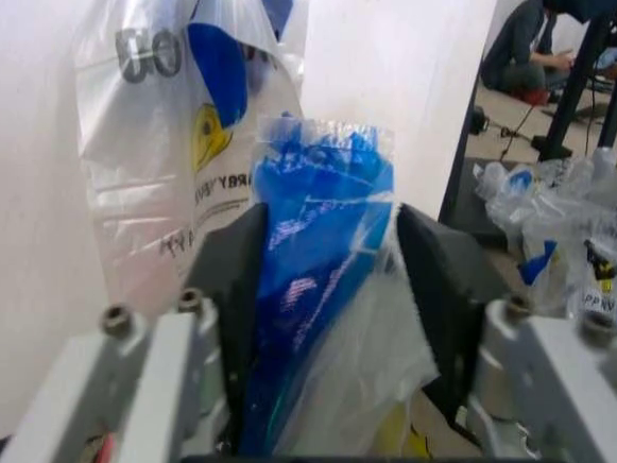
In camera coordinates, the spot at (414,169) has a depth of 0.668 metres.
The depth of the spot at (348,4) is 0.467 metres.
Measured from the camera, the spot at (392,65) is 0.542 metres away.
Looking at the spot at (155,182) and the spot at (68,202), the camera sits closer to the spot at (155,182).
